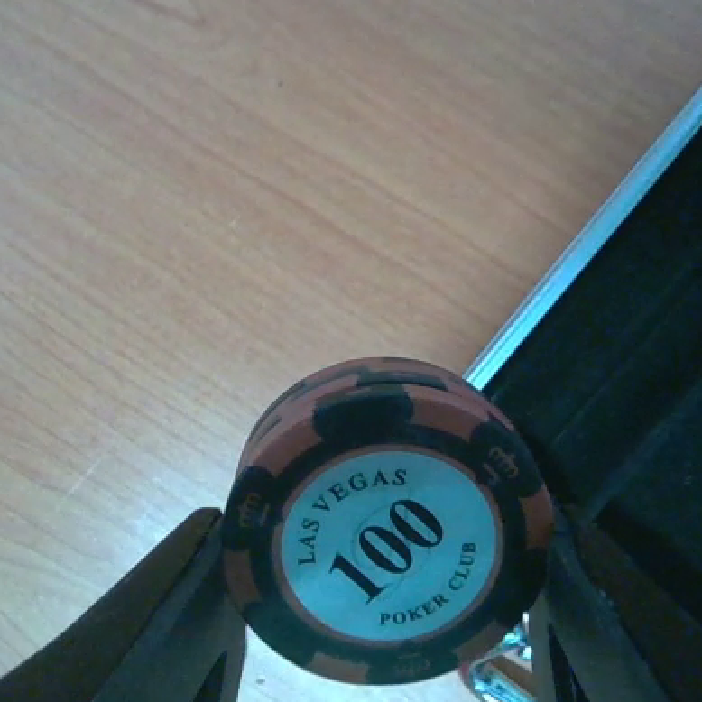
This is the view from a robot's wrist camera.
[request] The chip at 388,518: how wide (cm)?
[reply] about 3.8 cm
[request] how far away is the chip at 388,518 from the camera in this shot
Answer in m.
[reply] about 0.082 m
